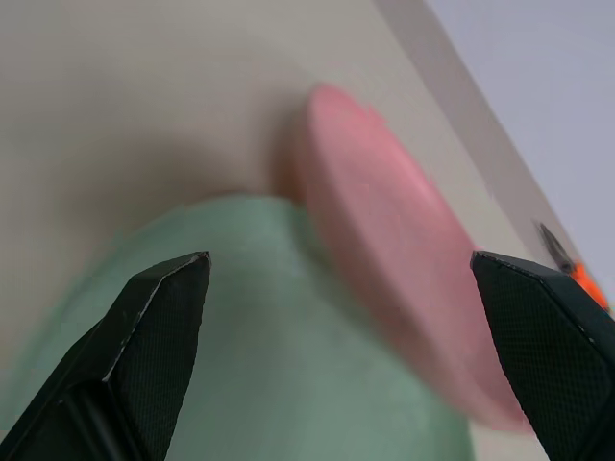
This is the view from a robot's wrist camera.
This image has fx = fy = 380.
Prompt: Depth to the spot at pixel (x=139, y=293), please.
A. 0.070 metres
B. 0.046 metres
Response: A

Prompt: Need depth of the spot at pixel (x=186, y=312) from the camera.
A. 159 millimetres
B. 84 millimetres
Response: B

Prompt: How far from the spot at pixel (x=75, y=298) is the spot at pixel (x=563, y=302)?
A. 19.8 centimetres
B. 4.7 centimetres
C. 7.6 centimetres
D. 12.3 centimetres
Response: D

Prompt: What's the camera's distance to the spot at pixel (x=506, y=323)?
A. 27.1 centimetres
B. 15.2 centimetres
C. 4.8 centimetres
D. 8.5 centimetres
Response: D

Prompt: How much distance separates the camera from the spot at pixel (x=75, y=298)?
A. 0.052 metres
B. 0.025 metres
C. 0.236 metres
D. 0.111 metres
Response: D

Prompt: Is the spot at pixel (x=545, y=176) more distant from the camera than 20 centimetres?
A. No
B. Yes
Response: B

